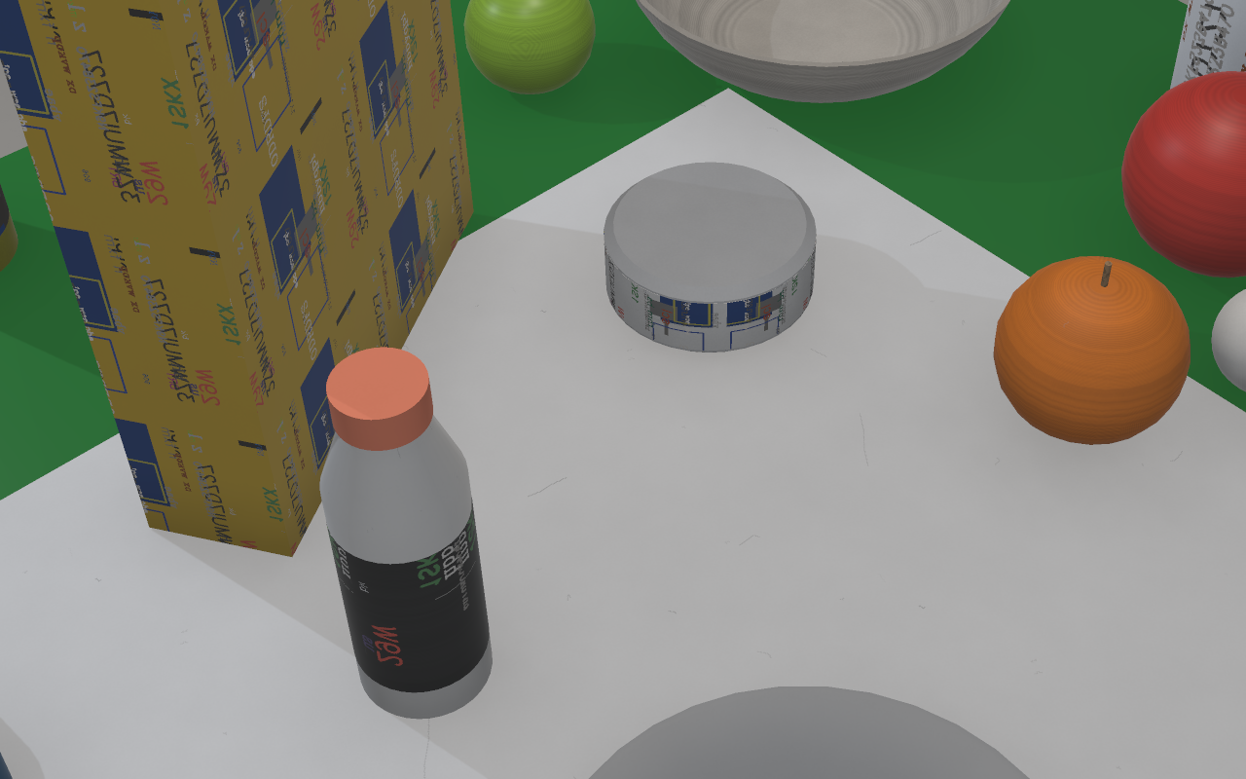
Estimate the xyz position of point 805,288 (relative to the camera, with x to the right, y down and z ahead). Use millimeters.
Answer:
(73, -40, 750)

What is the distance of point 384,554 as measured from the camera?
1.869 ft

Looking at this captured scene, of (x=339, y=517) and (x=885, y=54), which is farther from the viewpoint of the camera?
(x=885, y=54)

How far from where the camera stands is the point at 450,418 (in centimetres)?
72.8

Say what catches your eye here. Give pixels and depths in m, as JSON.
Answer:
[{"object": "bottle", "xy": [404, 538], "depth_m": 0.565}]

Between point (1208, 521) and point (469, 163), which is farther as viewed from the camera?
point (469, 163)

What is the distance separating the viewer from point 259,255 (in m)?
0.61

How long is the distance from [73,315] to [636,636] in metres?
0.29

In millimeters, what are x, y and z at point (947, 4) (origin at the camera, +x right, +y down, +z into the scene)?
(153, -182, 890)

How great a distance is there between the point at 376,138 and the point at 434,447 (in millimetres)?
170

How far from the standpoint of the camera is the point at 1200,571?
2.180ft

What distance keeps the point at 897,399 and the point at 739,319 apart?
0.07 meters

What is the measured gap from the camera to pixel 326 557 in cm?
68.1

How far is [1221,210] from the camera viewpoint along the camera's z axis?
2.372ft

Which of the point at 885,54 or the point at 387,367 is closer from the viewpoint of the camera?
the point at 387,367

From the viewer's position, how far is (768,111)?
2.822 feet

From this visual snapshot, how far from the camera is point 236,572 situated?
0.68m

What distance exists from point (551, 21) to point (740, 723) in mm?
360
